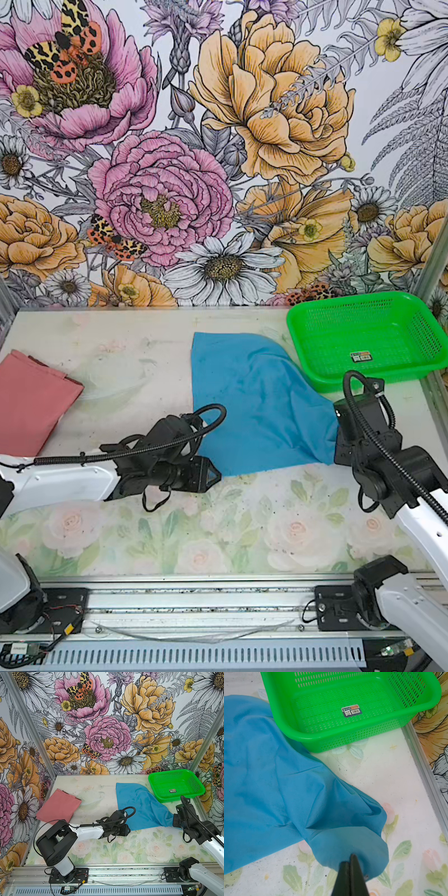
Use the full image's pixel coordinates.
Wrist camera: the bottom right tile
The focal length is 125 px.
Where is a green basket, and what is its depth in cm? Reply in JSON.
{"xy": [348, 695], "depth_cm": 37.9}
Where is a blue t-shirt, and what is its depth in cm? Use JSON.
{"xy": [232, 769], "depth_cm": 27.9}
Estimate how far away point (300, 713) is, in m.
0.345
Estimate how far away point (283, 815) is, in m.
0.258
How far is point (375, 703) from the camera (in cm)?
38.2
